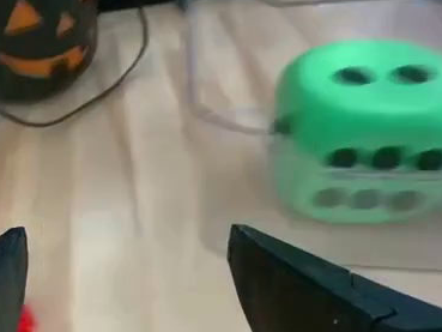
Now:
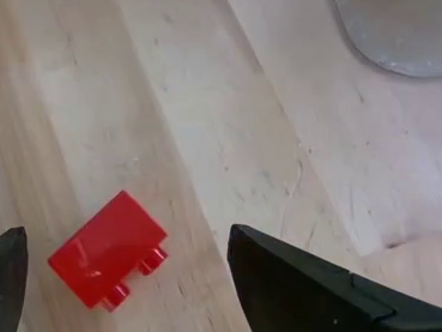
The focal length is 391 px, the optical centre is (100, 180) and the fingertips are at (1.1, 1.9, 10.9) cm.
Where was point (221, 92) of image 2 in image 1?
[111, 244]
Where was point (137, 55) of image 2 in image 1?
[70, 216]
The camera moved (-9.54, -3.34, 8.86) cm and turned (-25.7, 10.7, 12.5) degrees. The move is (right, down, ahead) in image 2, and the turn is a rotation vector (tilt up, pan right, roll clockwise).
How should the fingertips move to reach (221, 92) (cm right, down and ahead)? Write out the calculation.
In image 1: (111, 244)
Lens distortion: small
With the camera's turn undone = (111, 244) rotated by (25.7, -10.7, -12.5) degrees = (30, 70)
Parallax in x = 30 - 221 = -191 px
Pixels from centre = 30 - 100 = -70 px
Depth = (focal length * move right - pixels from centre * move ahead) / parallax = (391 * (-9.54) - (-70) * 8.86) / (-191) = (-3730.14 - (-620.2)) / (-191) = -3109.94 / (-191) = 16.3 cm
Right of the camera = (x - centre x) * depth / focal length = (221 - 100) * 16.3 / 391 = 5.0 cm
Down from the camera = (y - centre y) * depth / focal length = (92 - 180) * 16.3 / 391 = -3.7 cm
Offset = (right, down, depth) - fingertips = (5.0, -3.7, 16.3) - (1.1, 1.9, 10.9) = (3.9, -5.6, 5.4) cm
Between the fingers? no
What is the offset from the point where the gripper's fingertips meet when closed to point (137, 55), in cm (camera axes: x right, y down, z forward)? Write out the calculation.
In image 1: (70, 216)
Lens distortion: small
With the camera's turn undone = (70, 216) rotated by (25.7, -10.7, -12.5) degrees = (-21, 49)
Parallax in x = -21 - 137 = -158 px
Pixels from centre = -21 - 100 = -121 px
Depth = (focal length * move right - pixels from centre * move ahead) / parallax = (391 * (-9.54) - (-121) * 8.86) / (-158) = (-3730.14 - (-1072.06)) / (-158) = -2658.08 / (-158) = 16.8 cm
Right of the camera = (x - centre x) * depth / focal length = (137 - 100) * 16.8 / 391 = 1.6 cm
Down from the camera = (y - centre y) * depth / focal length = (55 - 180) * 16.8 / 391 = -5.4 cm
Offset = (right, down, depth) - fingertips = (1.6, -5.4, 16.8) - (1.1, 1.9, 10.9) = (0.5, -7.3, 5.9) cm
Between the fingers? no
